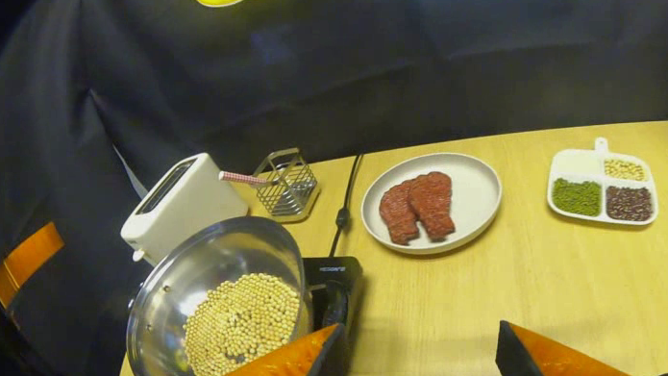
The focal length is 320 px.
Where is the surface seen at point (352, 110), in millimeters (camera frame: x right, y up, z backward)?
(31, 176, -604)

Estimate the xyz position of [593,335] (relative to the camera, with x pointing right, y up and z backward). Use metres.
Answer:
(0.239, -0.166, -0.187)

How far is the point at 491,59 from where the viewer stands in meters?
0.454

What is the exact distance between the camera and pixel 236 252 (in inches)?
14.55

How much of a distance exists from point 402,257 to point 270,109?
455mm

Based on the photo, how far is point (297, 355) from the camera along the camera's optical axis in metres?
0.115

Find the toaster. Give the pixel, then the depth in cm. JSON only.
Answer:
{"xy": [174, 205], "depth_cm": 46.6}

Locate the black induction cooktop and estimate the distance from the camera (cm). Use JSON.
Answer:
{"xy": [334, 276], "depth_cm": 34.3}

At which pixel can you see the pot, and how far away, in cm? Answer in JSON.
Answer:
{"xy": [218, 301], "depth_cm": 33.5}

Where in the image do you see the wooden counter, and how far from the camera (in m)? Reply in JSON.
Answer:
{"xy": [575, 301], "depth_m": 0.227}

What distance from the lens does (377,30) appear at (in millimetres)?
485

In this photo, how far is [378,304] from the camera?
34.7 centimetres

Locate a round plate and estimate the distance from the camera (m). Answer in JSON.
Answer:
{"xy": [468, 196], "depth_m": 0.420}

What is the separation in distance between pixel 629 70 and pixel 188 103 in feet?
3.191

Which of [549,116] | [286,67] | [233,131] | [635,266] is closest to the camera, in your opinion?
[635,266]

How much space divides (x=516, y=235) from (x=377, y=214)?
205 mm

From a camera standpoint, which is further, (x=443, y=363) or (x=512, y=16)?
(x=512, y=16)

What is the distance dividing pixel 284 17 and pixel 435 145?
1.371ft

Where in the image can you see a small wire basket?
(286, 183)

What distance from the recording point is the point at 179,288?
0.352m

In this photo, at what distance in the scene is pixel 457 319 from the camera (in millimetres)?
283

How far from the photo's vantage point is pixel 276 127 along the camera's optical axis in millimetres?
675

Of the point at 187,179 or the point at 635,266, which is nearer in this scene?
the point at 635,266
